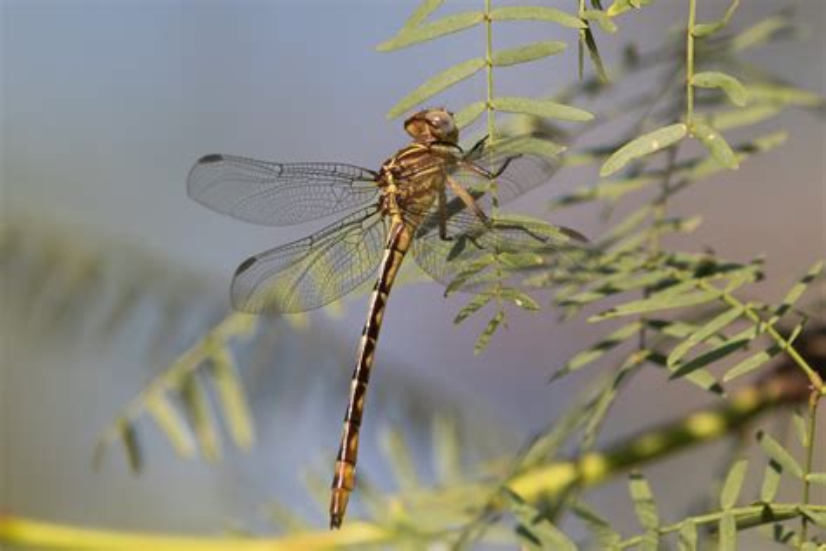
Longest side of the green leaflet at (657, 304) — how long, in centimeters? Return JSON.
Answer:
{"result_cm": 1.6}
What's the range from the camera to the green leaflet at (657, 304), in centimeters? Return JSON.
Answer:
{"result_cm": 23.8}
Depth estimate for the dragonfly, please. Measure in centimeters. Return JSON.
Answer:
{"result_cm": 30.3}
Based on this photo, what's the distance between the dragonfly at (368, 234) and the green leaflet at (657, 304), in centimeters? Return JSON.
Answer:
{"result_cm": 7.5}
